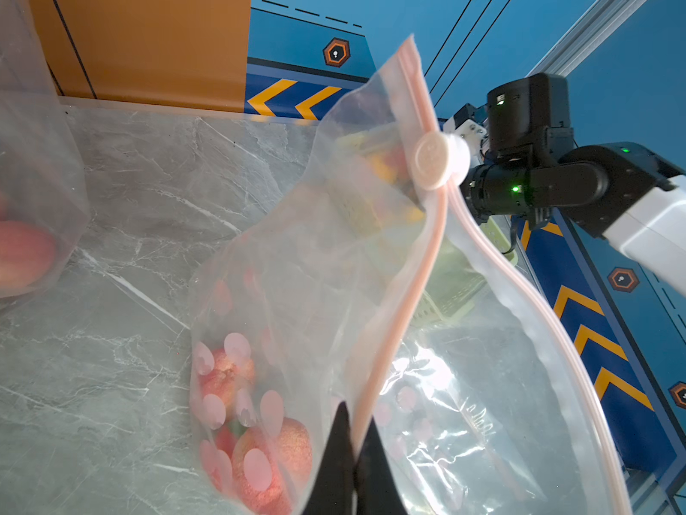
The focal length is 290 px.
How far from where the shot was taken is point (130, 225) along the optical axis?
36.5cm

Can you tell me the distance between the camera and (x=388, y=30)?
445mm

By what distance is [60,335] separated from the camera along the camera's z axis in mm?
307

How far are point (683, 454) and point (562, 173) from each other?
1.965 feet

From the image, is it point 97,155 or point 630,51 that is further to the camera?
point 630,51

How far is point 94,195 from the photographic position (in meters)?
0.364

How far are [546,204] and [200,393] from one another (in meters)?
0.380

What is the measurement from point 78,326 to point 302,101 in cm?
44.1

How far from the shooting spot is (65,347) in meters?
0.305

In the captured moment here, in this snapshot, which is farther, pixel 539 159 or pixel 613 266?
pixel 613 266

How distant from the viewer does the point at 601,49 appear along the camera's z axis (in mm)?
510

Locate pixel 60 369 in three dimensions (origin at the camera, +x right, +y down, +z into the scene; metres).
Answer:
(-0.275, 0.103, 0.298)

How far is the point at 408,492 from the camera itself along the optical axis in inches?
13.36

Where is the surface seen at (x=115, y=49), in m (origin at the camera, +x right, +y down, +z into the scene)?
(-0.292, -0.251, 0.382)

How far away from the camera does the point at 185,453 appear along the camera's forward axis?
30.6cm

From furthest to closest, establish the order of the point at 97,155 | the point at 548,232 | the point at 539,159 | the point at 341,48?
the point at 548,232 > the point at 341,48 > the point at 97,155 > the point at 539,159

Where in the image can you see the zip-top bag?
(331, 249)

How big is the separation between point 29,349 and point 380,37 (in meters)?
0.572
